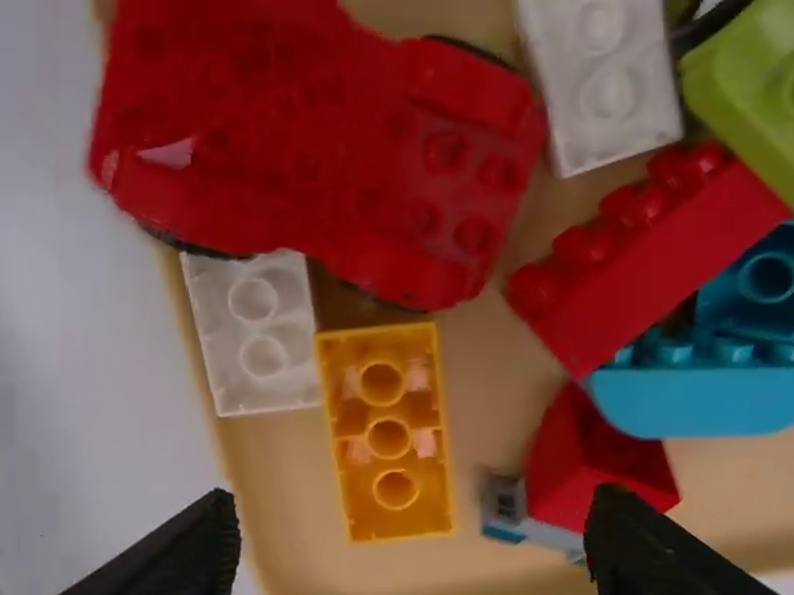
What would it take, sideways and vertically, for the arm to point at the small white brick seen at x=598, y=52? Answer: right by 4.5 cm / up by 7.7 cm
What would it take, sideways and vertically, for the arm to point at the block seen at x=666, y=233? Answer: right by 5.9 cm / up by 3.8 cm
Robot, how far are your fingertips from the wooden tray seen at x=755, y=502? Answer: 14.9 cm
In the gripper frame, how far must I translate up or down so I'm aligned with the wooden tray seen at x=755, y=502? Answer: down by 6.2 cm
